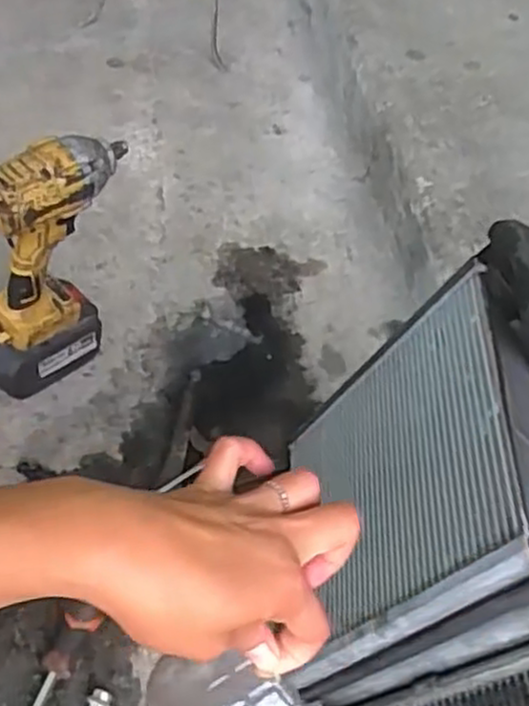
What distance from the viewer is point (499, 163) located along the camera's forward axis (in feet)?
3.429

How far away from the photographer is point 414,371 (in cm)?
61.1

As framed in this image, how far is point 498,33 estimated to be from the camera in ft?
4.314

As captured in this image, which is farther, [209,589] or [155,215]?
[155,215]

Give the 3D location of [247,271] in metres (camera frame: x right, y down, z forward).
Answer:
(-0.025, -0.104, 0.958)

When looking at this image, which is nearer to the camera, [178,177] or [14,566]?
[14,566]

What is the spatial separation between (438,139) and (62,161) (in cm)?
63.6

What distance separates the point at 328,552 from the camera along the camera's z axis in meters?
0.352

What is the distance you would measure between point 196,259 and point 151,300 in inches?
3.84

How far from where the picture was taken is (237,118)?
1.211 m

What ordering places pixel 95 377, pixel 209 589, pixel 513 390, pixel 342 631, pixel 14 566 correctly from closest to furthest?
pixel 14 566
pixel 209 589
pixel 513 390
pixel 342 631
pixel 95 377

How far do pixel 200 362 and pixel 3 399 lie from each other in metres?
0.222

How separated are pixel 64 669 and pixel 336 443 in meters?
0.290

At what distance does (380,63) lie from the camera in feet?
4.054

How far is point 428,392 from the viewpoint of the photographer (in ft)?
1.911

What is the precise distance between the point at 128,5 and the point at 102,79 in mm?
298

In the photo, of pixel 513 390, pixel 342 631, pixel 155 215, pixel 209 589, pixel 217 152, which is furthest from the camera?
pixel 217 152

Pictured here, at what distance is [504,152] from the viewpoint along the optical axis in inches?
42.05

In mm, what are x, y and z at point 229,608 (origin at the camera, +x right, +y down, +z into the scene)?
(-15, 99, 292)

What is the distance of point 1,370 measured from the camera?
706 millimetres

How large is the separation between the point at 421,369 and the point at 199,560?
0.350 meters

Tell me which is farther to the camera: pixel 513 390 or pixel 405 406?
pixel 405 406

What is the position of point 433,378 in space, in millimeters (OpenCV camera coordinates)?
(123, 19, 583)
